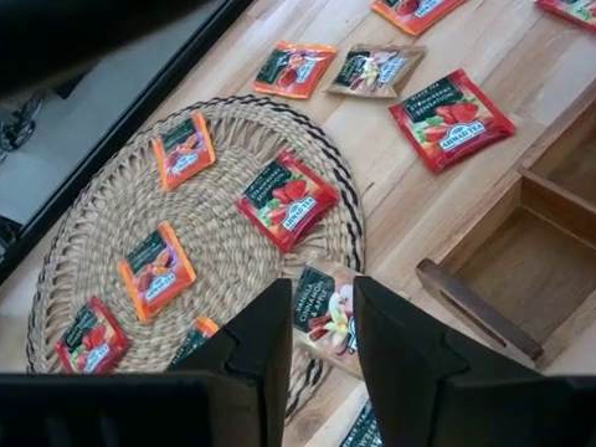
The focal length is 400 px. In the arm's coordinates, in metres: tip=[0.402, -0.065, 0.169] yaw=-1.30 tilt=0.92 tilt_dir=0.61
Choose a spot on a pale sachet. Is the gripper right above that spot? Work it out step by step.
Pale sachet: pixel (322, 308)
Spot straight below the gripper: (417, 380)
Offset right in the image ≈ -0.055 m
Offset up in the image ≈ 0.048 m
Image right, in the arm's axes = (cos(yaw), sin(yaw)) = (cos(-1.30), sin(-1.30)) = (0.267, -0.964)
Image up, in the arm's axes = (-sin(yaw), cos(yaw)) = (0.964, 0.267)
Move = offset right * image right + offset up * image up = -0.055 * (0.267, -0.964) + 0.048 * (0.964, 0.267) = (0.032, 0.066) m
Target = tip + move = (0.402, -0.065) + (0.032, 0.066) = (0.434, 0.001) m
Length of the move = sqrt(0.032^2 + 0.066^2) = 0.073 m
Lined up (within 0.02 m)? 0.073 >= 0.02, so no
